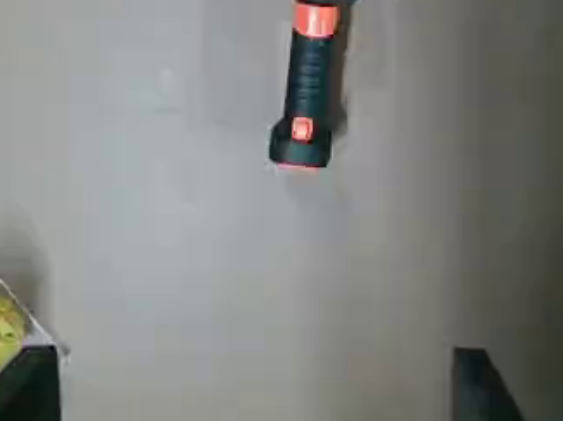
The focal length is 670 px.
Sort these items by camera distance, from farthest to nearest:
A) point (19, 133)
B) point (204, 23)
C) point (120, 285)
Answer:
point (120, 285), point (19, 133), point (204, 23)

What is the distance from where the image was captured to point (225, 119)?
57.0 centimetres

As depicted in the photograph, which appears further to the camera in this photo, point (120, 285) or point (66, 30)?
point (120, 285)

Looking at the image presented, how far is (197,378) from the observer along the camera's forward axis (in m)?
0.651

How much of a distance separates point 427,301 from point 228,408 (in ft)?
0.705

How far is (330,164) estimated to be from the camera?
579 millimetres

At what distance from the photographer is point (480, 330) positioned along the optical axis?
622mm

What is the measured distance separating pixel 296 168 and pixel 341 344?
173 mm

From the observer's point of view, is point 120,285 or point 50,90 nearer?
point 50,90

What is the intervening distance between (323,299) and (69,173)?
252mm

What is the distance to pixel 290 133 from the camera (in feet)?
1.695

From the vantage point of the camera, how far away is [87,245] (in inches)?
24.12

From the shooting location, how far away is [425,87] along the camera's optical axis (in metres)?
0.553

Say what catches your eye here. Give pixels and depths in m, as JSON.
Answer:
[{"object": "barcode scanner", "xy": [309, 47], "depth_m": 0.489}]

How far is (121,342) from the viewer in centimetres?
64.3

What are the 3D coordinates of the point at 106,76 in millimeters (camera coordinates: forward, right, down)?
(562, -148, -114)

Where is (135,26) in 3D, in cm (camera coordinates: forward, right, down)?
(54.7, -12.1, -15.3)

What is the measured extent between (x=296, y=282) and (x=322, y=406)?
0.129 meters
